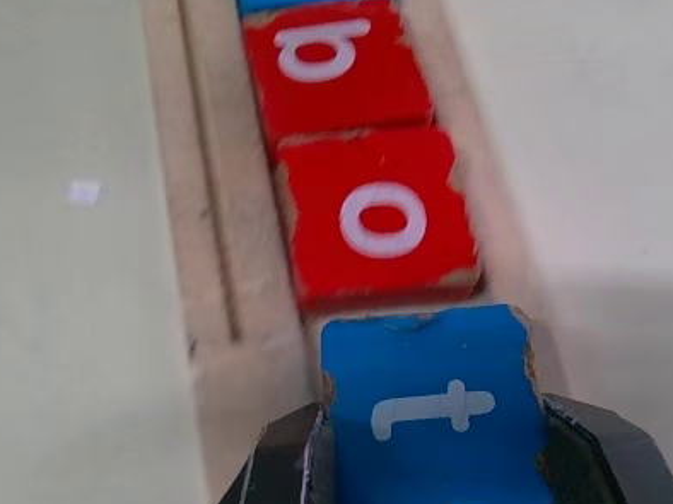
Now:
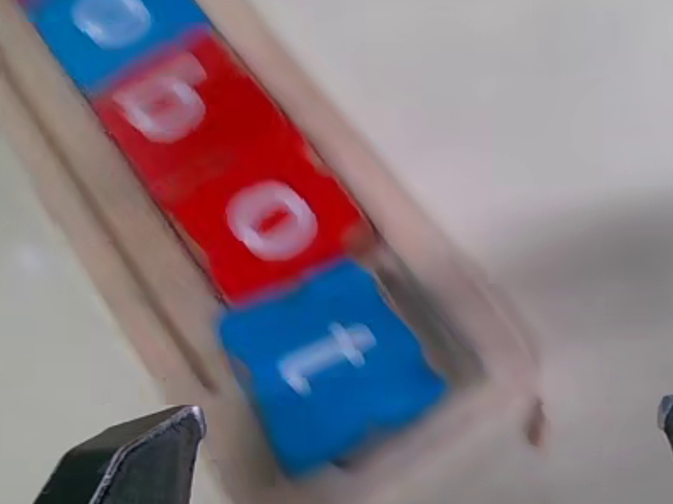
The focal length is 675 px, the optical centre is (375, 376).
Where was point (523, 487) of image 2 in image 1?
out of view
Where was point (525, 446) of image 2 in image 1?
out of view
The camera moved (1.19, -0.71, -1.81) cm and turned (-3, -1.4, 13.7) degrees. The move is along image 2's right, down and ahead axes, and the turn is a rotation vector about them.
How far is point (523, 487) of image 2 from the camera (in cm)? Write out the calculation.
Same point in image 1: out of view, so can't triangulate
Depth by eye ~ 12.0 cm
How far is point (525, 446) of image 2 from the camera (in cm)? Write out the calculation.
Same point in image 1: out of view, so can't triangulate
Depth by eye ~ 12.2 cm
